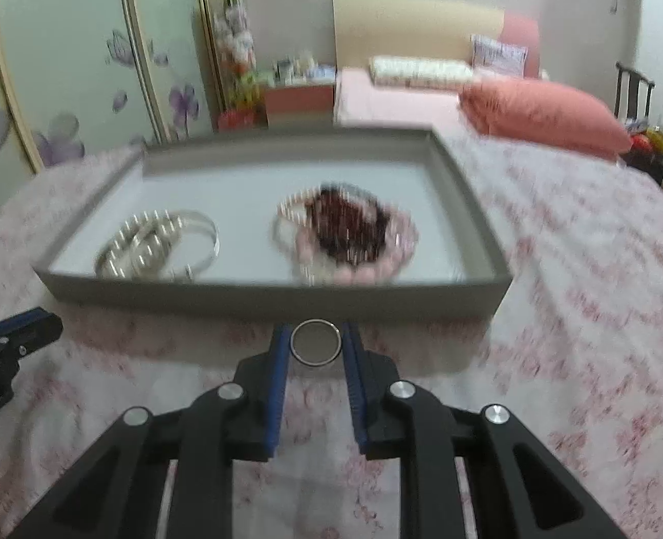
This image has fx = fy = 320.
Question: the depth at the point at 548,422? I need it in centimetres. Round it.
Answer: 12

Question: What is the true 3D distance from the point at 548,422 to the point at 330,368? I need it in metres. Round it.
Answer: 0.12

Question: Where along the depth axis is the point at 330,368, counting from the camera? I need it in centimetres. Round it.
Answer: 15

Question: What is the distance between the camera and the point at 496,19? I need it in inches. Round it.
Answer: 55

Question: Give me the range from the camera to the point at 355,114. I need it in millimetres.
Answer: 1239

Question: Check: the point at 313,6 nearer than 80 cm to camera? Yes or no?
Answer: No.

